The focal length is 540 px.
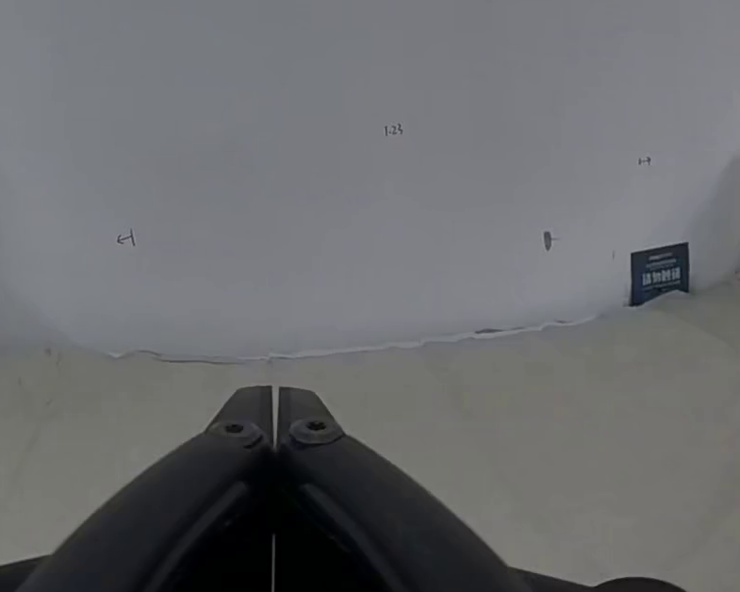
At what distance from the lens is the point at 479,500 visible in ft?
2.137

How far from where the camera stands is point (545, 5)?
107.4 centimetres

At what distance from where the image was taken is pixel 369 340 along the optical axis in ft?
4.156

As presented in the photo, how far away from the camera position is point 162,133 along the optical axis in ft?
3.651

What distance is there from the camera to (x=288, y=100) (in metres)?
1.107

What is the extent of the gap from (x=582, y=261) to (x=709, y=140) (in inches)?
18.37

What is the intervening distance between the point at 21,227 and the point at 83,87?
40.3 centimetres

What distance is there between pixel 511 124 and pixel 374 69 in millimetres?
334

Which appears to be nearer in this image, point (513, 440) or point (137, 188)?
point (513, 440)

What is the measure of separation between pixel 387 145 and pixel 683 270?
32.89 inches

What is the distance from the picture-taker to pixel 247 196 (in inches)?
45.77

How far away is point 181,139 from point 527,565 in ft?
3.452

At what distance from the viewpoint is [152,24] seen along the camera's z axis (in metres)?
1.038

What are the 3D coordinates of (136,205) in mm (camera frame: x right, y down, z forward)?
(-542, -195, 1158)

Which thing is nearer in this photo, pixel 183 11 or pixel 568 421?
pixel 568 421

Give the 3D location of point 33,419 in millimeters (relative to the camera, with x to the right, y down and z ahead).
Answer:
(-572, 251, 823)

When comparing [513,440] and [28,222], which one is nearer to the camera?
[513,440]

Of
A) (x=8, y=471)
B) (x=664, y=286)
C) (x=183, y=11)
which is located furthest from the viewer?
(x=664, y=286)

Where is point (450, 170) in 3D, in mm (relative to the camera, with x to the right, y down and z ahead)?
(182, -272, 1168)

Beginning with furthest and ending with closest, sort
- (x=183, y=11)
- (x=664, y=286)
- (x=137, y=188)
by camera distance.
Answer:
(x=664, y=286)
(x=137, y=188)
(x=183, y=11)

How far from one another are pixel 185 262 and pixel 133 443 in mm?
527

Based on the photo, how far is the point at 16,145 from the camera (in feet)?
3.617

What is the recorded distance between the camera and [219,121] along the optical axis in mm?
1112
